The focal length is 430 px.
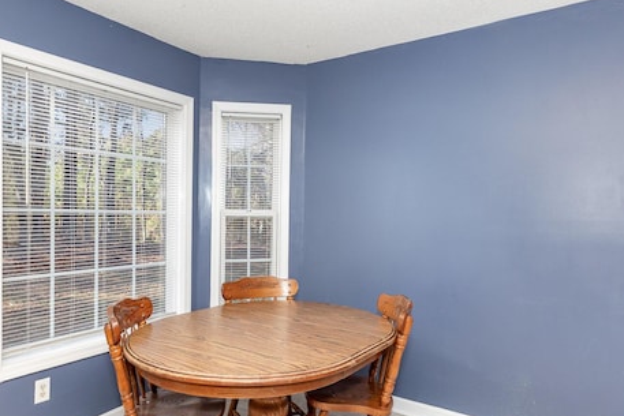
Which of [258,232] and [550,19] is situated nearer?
[550,19]

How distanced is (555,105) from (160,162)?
8.23ft

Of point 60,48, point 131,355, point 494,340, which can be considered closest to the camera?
point 131,355

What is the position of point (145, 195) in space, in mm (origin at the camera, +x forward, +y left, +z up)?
(2872, 1166, 83)

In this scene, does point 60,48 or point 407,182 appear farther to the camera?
point 407,182

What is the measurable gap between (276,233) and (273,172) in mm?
495

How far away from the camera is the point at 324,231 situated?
10.9 ft

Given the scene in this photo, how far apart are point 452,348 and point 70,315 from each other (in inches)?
94.4

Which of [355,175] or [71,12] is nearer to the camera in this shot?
[71,12]

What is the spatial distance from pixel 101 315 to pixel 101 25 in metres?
1.79

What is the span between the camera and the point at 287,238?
3.38 meters

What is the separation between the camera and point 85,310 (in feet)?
8.15

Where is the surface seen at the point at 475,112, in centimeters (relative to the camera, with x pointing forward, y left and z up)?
(281, -101, 59)

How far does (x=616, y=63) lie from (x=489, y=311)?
1521mm

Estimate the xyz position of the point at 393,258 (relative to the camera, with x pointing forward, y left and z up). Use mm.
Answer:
(3035, -562, -360)

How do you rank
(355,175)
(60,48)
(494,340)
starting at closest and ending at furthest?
(60,48) → (494,340) → (355,175)

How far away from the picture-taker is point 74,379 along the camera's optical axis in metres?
2.30

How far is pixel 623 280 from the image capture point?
2.39m

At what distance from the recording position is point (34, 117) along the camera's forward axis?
2.21 m

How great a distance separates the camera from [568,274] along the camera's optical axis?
2.51m

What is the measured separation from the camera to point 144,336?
184 cm

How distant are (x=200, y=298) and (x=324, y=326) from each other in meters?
1.39

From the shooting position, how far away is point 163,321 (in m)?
2.10
